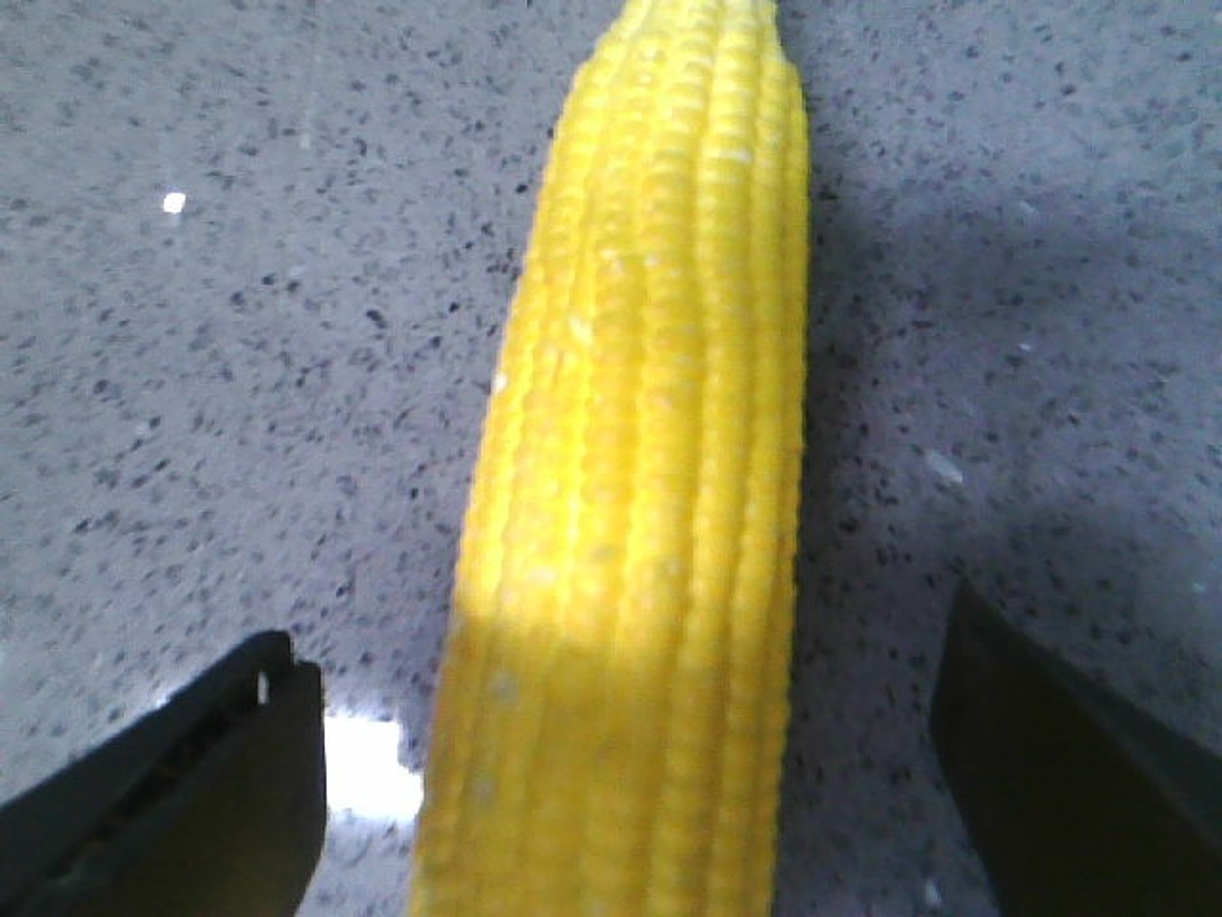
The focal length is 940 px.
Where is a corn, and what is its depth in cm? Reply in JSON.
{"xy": [613, 711], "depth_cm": 11.4}
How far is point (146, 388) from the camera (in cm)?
17.8
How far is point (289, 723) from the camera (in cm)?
10.7
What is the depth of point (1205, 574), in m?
0.160
